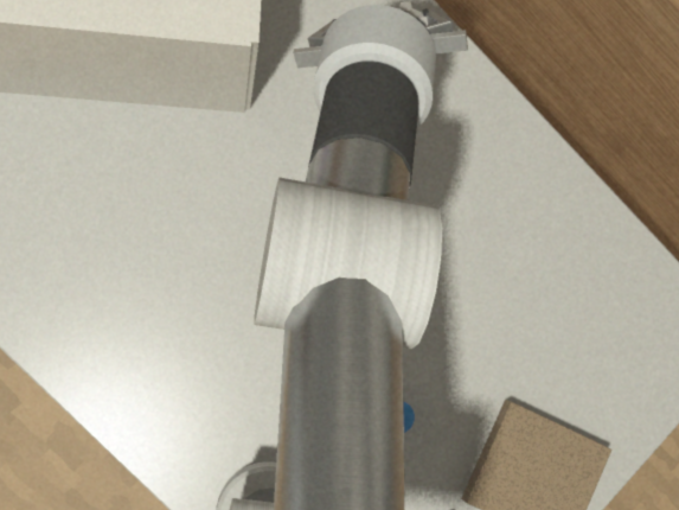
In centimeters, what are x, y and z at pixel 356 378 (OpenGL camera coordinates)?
(0.8, -5.8, -43.8)

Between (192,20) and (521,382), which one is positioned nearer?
(192,20)

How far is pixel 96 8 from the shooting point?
2.448 feet

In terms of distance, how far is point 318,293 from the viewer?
1.523 feet

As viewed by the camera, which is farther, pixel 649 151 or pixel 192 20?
pixel 649 151

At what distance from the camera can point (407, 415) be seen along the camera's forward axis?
990mm

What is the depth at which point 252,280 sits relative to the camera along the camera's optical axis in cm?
101.2

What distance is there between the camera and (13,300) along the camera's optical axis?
3.222ft

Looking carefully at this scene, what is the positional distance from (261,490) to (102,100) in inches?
17.18

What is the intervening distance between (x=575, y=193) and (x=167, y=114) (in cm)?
46.2

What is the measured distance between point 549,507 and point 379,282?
639 millimetres

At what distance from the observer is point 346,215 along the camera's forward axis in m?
0.474

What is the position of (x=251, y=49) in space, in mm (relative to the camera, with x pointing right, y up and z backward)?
(-72, 170, -780)

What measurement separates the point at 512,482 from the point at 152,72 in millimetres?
564

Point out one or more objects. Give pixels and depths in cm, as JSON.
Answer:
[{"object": "box", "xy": [536, 475], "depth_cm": 101.2}]

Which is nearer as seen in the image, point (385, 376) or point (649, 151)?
point (385, 376)

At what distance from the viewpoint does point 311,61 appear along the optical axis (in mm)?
659

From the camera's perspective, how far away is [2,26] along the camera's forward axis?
749 mm
